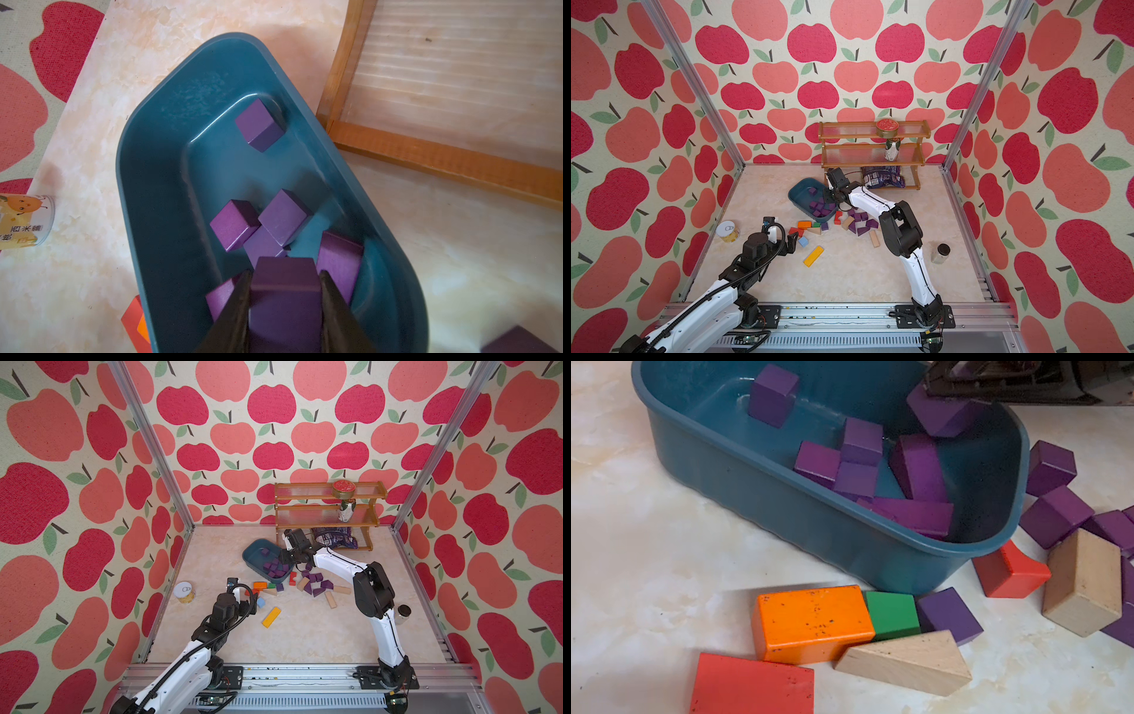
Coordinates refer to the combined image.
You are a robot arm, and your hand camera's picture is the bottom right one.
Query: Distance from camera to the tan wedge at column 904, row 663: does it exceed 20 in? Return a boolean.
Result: false
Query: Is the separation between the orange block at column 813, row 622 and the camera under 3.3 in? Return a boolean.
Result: false
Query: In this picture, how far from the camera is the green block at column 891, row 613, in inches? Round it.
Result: approximately 9 in
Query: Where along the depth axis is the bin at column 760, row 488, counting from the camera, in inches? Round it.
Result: approximately 9 in
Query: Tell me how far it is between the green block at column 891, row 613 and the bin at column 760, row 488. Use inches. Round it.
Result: approximately 4 in
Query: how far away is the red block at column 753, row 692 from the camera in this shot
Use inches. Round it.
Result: approximately 7 in
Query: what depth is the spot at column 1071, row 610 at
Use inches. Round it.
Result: approximately 11 in
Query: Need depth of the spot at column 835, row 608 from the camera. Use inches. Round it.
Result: approximately 8 in
